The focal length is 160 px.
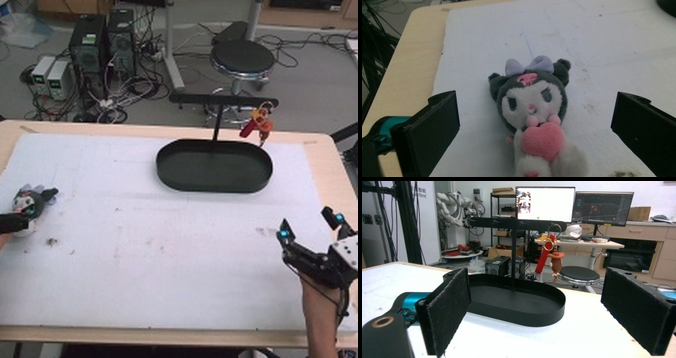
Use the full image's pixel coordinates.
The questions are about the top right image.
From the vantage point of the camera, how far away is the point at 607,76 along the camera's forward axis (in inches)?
7.97

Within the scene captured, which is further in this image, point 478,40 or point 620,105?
point 478,40

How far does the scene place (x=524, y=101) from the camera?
127mm

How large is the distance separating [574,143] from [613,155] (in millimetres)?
36

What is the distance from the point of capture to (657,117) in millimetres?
67

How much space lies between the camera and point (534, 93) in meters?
0.13

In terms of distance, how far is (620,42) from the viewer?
239mm

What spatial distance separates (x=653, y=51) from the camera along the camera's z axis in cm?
22.5

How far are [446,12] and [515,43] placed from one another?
0.665 feet

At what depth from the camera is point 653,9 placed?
0.947ft

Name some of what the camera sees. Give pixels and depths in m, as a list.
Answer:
- little plush doll (533, 110): 0.125 m

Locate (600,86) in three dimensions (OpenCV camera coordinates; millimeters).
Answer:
(99, -3, 194)

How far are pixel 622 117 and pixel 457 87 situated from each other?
0.18 m

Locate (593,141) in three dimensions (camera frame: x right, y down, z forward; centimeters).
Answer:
(7.3, 5.2, 15.6)

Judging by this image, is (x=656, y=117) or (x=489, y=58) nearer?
(x=656, y=117)

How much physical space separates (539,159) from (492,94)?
3.31 inches

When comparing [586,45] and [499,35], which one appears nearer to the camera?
[586,45]

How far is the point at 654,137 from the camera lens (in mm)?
68
